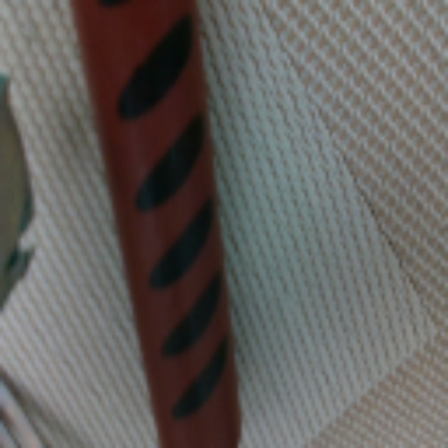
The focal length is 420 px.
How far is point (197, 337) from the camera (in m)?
0.07
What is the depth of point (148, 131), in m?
0.06
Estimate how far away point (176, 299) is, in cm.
7.0
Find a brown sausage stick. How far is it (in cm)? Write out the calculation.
Position in the image: (173, 229)
Endpoints: (122, 227), (216, 217)
Size in the image = sqrt((216 - 122)^2 + (227 - 217)^2) = 95 px
Real size ≈ 1.5 cm
Distance = focal length * real size / size in the image = 420 * 1.5 / 95 = 6.6 cm
